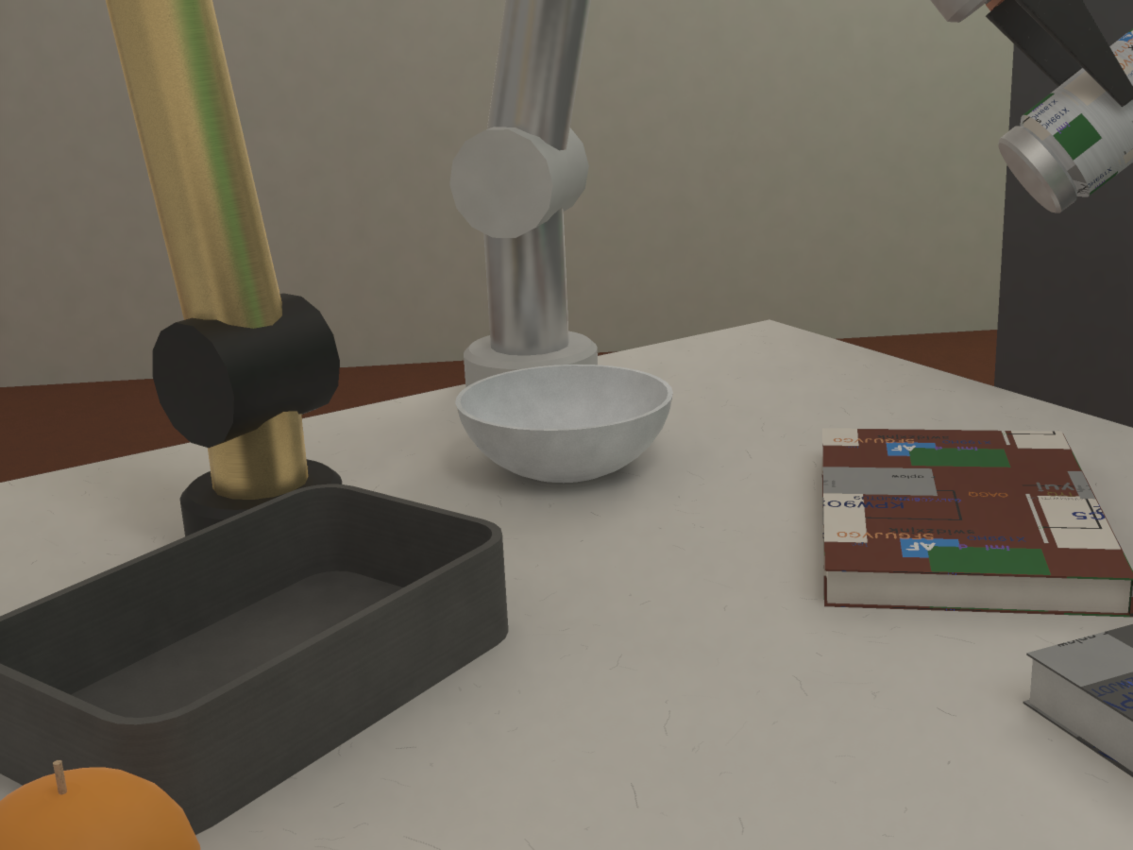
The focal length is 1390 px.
Q1. Quick one: depth of the tray at (235, 624)?
A1. about 65.9 centimetres

Q2. What is the distance between the camera and the jar at (1073, 138)?
A2. about 79.6 centimetres

Q3. Figure out the depth difference between the spot at pixel (29, 62) and the closer book at (966, 524)
A3. about 271.5 centimetres

